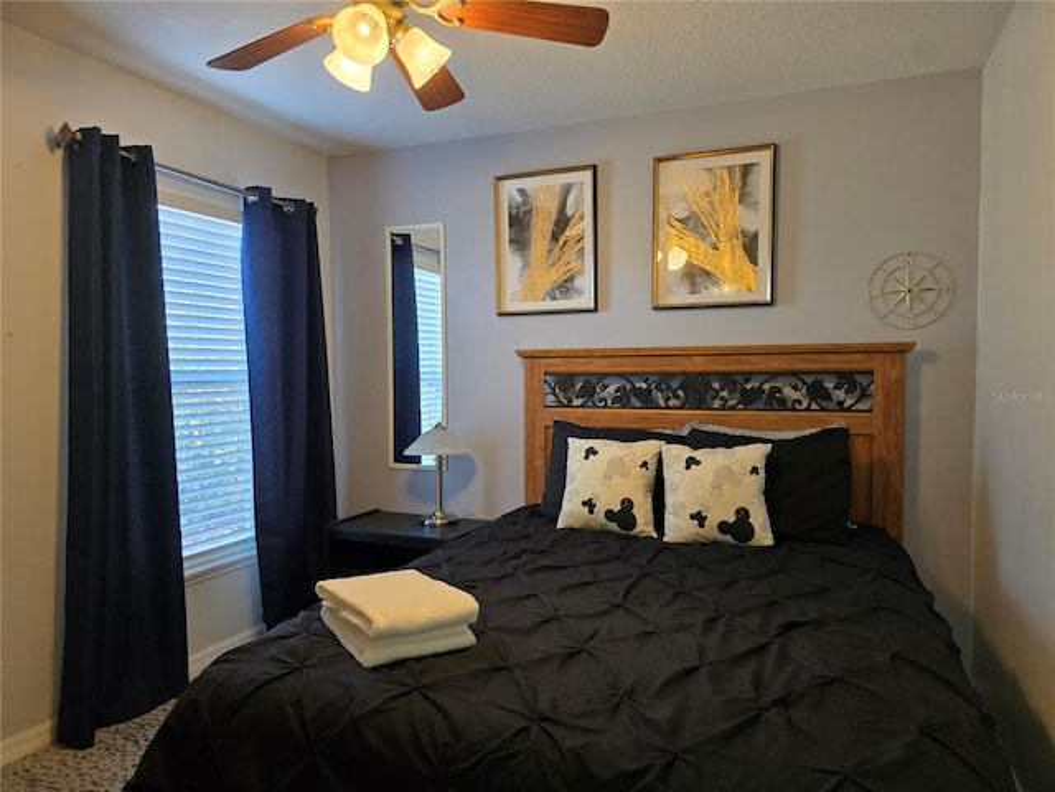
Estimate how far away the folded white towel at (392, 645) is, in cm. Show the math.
Endpoints: (322, 620), (476, 642)
Physical size ≈ 33.7 cm
Apparent size = sqrt((476 - 322)^2 + (642 - 620)^2) = 156 px
Focal length ≈ 670 px
Depth = focal length * physical size / apparent size = 670 * 33.7 / 156 = 144.7 cm
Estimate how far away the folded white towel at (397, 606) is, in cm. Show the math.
Endpoints: (316, 586), (479, 612)
Physical size ≈ 37.2 cm
Apparent size = sqrt((479 - 316)^2 + (612 - 586)^2) = 165 px
Depth = focal length * physical size / apparent size = 670 * 37.2 / 165 = 151.1 cm
